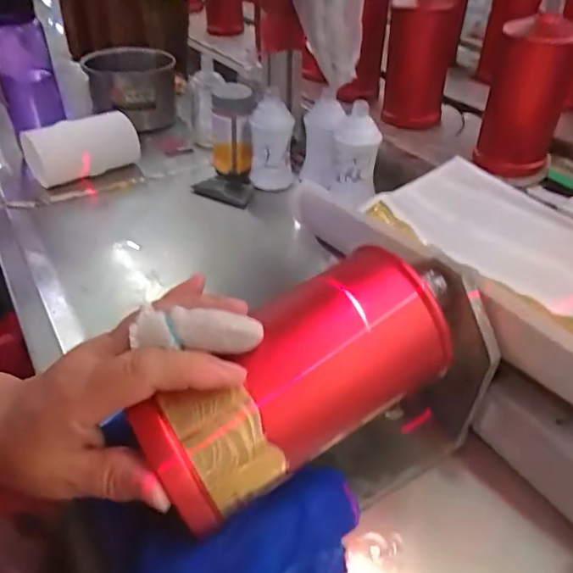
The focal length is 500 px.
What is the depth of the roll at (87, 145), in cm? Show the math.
Endpoints: (25, 161), (136, 131)
Physical span: about 15.5 cm
Span in the image = sqrt((136 - 25)^2 + (161 - 131)^2) = 115 px
Depth = focal length * physical span / span in the image = 500 * 15.5 / 115 = 67.4 cm
